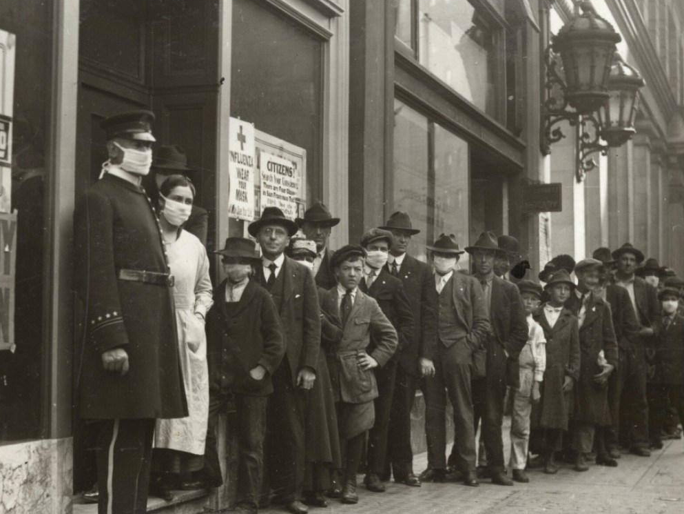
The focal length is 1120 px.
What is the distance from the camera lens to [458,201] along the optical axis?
1391cm

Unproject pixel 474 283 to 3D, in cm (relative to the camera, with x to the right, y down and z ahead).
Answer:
(106, 21, 896)

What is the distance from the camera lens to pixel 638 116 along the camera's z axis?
26779mm

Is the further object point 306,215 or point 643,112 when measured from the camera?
point 643,112

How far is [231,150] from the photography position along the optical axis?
27.0ft

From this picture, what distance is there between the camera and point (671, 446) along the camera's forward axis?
39.7 feet

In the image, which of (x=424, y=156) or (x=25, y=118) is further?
(x=424, y=156)

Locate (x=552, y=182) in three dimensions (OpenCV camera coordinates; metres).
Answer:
(3.28, -1.16, 17.49)

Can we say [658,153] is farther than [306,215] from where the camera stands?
Yes

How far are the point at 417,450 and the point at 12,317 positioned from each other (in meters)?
6.01

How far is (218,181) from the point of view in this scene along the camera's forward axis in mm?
7887

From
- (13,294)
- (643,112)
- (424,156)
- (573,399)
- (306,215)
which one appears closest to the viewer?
(13,294)

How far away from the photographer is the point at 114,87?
768cm

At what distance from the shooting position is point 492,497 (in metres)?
8.20

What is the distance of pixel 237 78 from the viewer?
8409mm

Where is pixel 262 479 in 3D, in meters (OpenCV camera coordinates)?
(-0.52, 1.45, 7.35)

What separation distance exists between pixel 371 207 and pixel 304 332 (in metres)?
3.02

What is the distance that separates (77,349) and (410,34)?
23.6ft

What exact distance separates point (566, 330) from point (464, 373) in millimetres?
1643

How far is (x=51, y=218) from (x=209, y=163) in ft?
7.69

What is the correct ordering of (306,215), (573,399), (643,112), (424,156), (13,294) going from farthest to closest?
1. (643,112)
2. (424,156)
3. (573,399)
4. (306,215)
5. (13,294)

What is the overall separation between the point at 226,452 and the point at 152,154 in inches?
78.4

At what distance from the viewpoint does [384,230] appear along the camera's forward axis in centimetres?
864
